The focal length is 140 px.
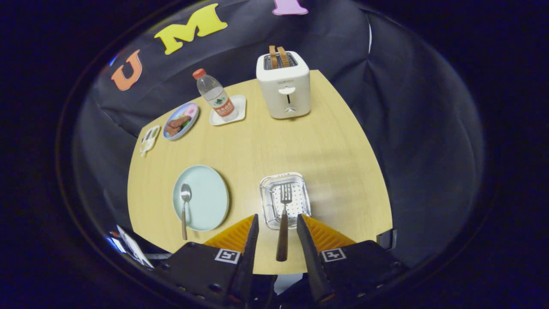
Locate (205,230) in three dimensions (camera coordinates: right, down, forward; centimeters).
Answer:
(-18.4, 21.1, 26.4)

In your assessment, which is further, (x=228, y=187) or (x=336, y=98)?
(x=336, y=98)

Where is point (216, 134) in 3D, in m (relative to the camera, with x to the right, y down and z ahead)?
(-0.202, -0.086, 0.412)

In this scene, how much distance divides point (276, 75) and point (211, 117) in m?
0.309

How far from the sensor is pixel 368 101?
632 millimetres

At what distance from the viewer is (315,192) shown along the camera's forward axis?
291mm

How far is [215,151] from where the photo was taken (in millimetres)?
384

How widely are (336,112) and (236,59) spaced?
53.0 cm

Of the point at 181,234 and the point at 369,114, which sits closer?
the point at 181,234

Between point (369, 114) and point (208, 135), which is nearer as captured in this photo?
point (208, 135)

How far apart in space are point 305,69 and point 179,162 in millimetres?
494

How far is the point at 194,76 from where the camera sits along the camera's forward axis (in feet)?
0.740

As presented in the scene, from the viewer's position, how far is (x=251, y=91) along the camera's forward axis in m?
0.478

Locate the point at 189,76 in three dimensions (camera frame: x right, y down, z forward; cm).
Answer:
(-45.2, -47.3, 46.5)

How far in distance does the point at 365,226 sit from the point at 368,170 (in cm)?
15.8

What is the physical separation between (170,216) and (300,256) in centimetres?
41.2

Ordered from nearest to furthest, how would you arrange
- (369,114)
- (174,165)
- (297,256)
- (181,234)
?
(297,256) → (181,234) → (174,165) → (369,114)

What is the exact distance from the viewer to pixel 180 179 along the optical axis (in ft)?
1.097

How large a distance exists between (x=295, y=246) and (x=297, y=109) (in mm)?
384

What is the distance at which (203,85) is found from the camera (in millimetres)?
263

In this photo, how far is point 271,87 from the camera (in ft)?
0.876

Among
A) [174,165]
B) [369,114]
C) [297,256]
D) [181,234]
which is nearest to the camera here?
[297,256]

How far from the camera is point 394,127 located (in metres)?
0.515
